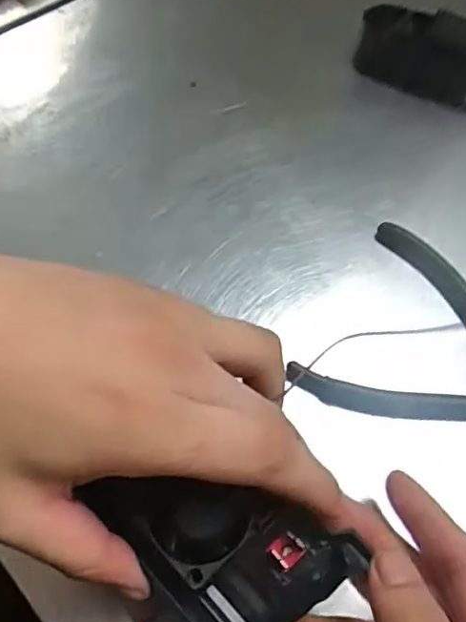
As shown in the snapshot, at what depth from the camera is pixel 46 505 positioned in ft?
0.638

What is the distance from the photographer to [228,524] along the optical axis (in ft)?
0.708

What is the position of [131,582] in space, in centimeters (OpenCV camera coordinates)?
(-3.8, 10.0, 21.2)

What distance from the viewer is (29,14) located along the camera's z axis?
15.84 inches

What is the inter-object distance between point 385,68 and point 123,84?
0.552 ft

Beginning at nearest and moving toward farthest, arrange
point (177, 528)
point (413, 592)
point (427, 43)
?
point (413, 592) → point (177, 528) → point (427, 43)

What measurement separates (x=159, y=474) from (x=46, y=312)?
66 millimetres

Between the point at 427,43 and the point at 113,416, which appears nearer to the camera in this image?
the point at 113,416

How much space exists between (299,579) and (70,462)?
10.5cm

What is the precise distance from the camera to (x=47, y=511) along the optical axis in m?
0.194

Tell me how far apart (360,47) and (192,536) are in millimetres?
318

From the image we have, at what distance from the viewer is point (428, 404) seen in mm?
275

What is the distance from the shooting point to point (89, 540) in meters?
0.204

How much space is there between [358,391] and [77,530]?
0.141 m

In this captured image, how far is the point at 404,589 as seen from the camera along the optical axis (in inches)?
6.97

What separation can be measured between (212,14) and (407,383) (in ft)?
1.680

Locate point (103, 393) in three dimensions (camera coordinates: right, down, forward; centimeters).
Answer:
(-4.0, 2.6, 18.2)

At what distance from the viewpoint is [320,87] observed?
410 millimetres

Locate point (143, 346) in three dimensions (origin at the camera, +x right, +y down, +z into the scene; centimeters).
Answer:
(-2.9, 1.2, 19.3)

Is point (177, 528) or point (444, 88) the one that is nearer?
point (177, 528)

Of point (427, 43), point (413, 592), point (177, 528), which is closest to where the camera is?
point (413, 592)

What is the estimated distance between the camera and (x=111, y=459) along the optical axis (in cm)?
18.3

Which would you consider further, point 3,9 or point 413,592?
point 3,9
